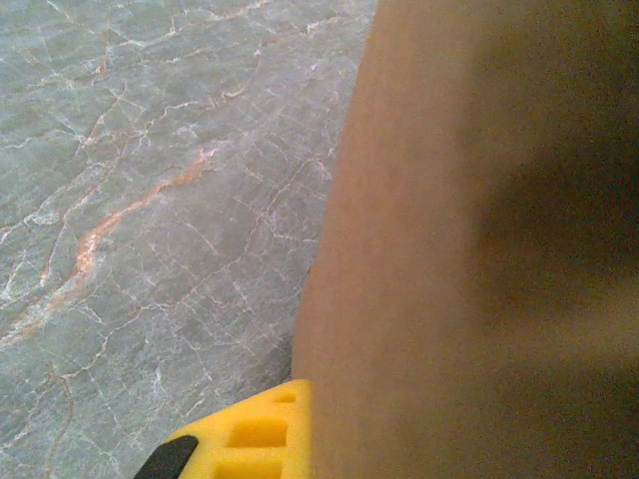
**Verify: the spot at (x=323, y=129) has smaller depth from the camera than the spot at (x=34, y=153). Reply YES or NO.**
NO

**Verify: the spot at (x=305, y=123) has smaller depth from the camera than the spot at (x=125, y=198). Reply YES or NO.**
NO

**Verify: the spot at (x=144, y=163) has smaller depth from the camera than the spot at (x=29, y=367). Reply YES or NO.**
NO

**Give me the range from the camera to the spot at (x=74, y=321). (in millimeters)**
159

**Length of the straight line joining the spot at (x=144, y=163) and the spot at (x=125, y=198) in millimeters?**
23

